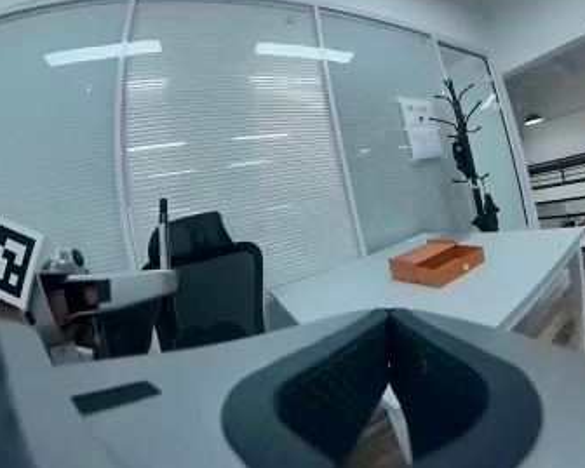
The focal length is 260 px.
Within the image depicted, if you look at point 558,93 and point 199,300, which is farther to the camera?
point 558,93

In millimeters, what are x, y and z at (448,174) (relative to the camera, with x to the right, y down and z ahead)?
(1132, -414, 1668)

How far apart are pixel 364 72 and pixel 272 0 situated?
75.7cm

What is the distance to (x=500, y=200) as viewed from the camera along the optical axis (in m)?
1.926

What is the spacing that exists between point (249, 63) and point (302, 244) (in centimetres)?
101.1

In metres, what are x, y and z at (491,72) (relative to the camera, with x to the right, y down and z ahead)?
(2.034, -1.708, 1.884)

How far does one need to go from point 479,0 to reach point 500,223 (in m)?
2.710

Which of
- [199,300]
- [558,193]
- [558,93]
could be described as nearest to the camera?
[199,300]

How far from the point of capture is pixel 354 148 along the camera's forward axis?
58.03 inches

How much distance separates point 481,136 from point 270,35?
1.992m

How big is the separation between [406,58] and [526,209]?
200.7 cm

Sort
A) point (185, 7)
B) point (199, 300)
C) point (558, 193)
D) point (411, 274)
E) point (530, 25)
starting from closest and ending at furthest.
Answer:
point (411, 274) → point (199, 300) → point (185, 7) → point (530, 25) → point (558, 193)

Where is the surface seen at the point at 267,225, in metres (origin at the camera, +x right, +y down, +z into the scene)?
(-0.123, -0.041, 1.347)

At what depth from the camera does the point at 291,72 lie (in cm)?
135.4

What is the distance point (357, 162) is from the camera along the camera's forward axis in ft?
4.858

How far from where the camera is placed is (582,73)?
204.1 cm

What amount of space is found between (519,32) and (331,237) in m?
2.870

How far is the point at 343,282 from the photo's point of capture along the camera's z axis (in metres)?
1.117

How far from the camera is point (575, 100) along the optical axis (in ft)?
7.613

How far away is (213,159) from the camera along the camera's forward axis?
1.273 metres

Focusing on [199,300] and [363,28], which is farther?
[363,28]

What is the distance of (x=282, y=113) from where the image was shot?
1.349m
